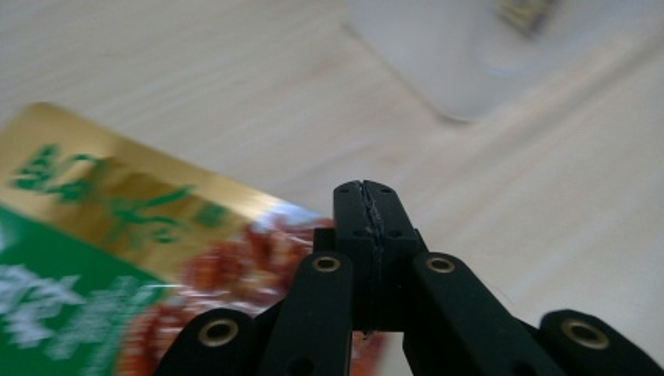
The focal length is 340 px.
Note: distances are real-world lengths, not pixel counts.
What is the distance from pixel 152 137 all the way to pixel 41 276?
0.089 metres

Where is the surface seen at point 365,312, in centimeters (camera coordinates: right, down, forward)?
(0.8, 2.9, 7.9)

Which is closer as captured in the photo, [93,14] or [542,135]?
[542,135]

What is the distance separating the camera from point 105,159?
18.7cm

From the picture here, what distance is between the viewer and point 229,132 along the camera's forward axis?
0.203 meters

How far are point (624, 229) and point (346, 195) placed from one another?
0.177 meters

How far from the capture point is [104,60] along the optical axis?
22.9 centimetres

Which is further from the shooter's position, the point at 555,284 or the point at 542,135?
the point at 542,135

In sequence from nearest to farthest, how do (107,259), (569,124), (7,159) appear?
(107,259), (7,159), (569,124)

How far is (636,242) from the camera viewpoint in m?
0.180

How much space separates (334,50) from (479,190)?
0.439 ft

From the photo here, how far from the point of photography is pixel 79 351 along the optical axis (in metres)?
0.140

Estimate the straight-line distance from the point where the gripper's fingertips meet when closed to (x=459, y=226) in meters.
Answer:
0.090

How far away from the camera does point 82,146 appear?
0.190 meters

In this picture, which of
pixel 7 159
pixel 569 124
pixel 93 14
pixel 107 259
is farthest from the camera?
pixel 93 14

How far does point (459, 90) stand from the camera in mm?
222

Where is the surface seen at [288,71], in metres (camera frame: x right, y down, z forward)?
(-0.029, -0.078, 0.226)

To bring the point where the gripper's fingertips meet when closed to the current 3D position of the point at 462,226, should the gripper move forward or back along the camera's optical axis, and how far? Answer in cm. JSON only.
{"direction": "forward", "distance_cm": 6.7}

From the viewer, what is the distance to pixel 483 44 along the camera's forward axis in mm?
243

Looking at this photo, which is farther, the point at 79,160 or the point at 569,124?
the point at 569,124

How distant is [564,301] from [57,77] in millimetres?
326

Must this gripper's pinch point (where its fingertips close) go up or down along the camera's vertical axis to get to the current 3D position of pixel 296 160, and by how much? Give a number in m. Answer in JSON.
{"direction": "up", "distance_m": 0.023}

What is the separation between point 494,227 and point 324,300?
149mm

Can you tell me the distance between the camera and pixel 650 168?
200 mm

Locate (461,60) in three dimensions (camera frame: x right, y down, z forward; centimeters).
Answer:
(9.0, -8.9, 23.5)

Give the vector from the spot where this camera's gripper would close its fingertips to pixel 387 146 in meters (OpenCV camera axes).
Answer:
(0.023, -0.032, 0.088)

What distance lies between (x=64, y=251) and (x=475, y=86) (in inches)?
9.87
